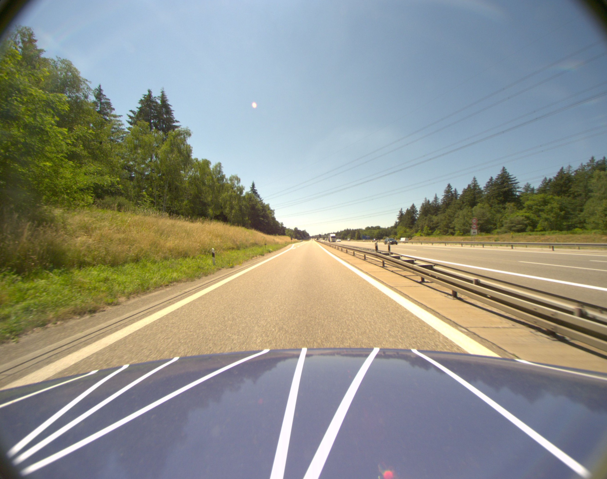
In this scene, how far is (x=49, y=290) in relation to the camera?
507 centimetres

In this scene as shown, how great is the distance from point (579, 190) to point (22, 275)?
13410 cm

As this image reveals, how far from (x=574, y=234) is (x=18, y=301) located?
78.2 m

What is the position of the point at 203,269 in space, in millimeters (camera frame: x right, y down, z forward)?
(-5023, 1380, 10570)

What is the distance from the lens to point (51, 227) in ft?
23.4

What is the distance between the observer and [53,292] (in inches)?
194

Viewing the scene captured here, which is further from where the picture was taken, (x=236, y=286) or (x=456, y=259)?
(x=456, y=259)

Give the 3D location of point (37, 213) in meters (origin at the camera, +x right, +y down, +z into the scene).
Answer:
(-9.17, -0.96, 7.31)

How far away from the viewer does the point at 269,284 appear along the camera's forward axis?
7966mm

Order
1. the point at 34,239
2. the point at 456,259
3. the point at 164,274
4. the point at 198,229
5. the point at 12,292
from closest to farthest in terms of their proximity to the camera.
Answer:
the point at 12,292 → the point at 34,239 → the point at 164,274 → the point at 456,259 → the point at 198,229

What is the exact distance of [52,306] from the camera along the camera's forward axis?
174 inches

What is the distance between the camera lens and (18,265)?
4.98 meters

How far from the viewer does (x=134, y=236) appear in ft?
32.0

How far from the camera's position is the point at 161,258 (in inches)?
374

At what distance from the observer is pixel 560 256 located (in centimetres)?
1524

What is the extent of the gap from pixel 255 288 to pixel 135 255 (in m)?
4.96

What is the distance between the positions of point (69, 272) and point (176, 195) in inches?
1097

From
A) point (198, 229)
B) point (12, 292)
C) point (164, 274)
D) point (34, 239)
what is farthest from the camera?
point (198, 229)

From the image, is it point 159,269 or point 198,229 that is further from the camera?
point 198,229

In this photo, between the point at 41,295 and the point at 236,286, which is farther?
the point at 236,286

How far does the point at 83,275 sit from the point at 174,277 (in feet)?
8.39

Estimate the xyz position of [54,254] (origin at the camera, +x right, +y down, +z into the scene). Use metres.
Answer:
(-6.97, 0.36, 5.95)

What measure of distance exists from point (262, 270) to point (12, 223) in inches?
338
